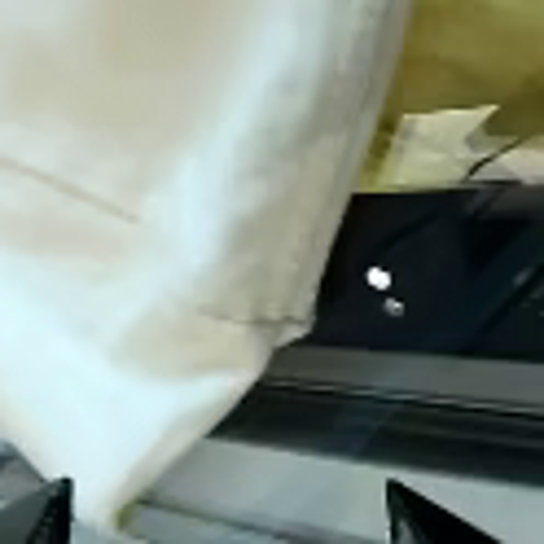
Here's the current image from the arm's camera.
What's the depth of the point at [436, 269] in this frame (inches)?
8.1
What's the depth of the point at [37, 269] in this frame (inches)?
9.5
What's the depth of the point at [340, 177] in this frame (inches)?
7.8
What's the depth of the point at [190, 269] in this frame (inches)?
8.7
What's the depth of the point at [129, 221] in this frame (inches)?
8.9
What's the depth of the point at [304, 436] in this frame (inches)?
9.7
